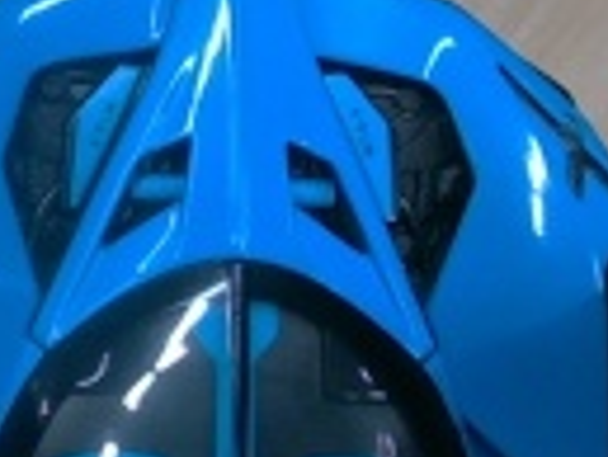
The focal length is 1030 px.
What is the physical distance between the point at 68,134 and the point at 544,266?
0.035 meters

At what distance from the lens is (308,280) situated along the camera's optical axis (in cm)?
7.2

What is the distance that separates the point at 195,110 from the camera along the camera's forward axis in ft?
0.239

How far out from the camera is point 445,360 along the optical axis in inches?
2.92

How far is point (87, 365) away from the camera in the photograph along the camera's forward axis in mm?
69

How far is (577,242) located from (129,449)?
34mm

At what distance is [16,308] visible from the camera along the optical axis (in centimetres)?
6.8

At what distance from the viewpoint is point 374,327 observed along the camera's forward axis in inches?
2.86

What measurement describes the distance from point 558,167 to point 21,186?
3.8cm

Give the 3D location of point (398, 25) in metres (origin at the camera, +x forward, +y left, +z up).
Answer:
(0.078, -0.007, 0.015)

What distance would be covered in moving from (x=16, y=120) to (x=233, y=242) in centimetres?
1.8

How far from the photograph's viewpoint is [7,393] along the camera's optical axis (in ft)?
0.220

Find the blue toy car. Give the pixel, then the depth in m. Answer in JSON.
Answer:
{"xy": [219, 313], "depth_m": 0.071}

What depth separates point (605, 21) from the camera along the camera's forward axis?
0.248 meters

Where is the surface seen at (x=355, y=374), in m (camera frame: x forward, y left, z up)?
(0.072, -0.003, -0.010)
